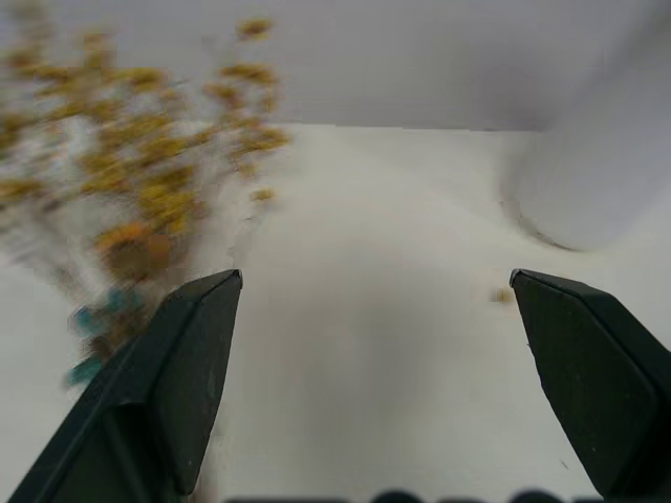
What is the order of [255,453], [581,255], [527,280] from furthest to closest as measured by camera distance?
1. [581,255]
2. [255,453]
3. [527,280]

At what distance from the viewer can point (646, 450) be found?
0.062 metres

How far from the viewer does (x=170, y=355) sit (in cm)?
6.4

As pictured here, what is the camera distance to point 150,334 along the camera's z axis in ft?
0.223

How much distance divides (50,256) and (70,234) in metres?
0.016

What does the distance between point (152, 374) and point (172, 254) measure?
0.187m

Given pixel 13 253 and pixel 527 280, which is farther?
pixel 13 253

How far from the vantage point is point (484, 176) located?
32.3cm

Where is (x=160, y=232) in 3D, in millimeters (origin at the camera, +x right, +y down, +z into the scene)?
(-95, -12, 222)

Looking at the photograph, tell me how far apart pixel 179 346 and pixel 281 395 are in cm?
15.3

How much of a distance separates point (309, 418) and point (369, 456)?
0.034 metres

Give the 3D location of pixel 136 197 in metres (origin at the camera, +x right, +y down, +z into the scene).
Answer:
(-0.102, -0.029, 0.210)

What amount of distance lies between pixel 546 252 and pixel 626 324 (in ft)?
0.770

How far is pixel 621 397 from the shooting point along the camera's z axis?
0.213 feet

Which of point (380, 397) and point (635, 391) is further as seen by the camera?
point (380, 397)

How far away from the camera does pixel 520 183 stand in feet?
0.907

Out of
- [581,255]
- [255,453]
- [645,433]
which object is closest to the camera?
[645,433]

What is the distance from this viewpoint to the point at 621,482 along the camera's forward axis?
0.066 metres

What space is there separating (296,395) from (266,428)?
0.021 metres

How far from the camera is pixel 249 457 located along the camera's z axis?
0.191 m

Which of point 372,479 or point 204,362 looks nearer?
point 204,362

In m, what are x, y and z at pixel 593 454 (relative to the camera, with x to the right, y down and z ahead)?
(0.045, 0.035, 0.072)

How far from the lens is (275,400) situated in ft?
0.679
